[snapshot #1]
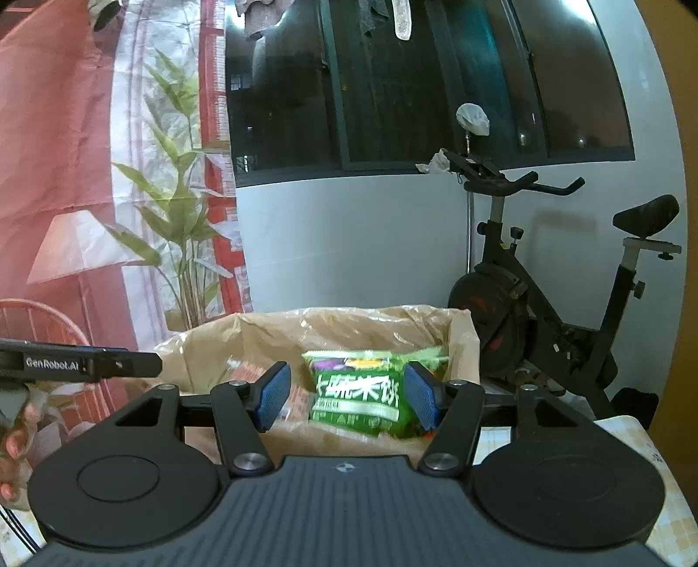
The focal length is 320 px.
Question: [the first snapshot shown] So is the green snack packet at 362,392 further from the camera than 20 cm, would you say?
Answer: yes

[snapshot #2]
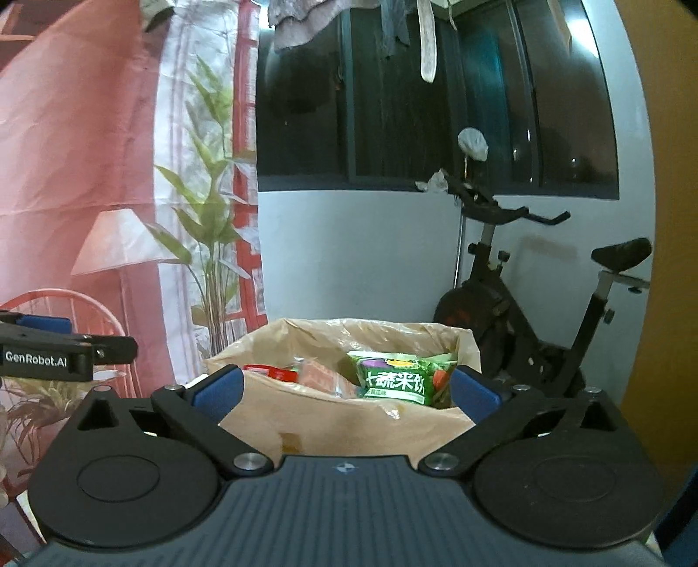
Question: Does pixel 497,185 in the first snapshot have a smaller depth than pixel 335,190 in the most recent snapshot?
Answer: yes

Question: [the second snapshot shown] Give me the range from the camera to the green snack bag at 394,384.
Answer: about 36.7 cm

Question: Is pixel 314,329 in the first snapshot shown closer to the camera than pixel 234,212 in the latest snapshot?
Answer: yes

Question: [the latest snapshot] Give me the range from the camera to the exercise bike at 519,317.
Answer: about 118.2 cm

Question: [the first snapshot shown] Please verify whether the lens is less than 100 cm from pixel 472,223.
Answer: no

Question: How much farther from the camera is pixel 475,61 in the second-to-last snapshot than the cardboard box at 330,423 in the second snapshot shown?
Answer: 116.3 cm

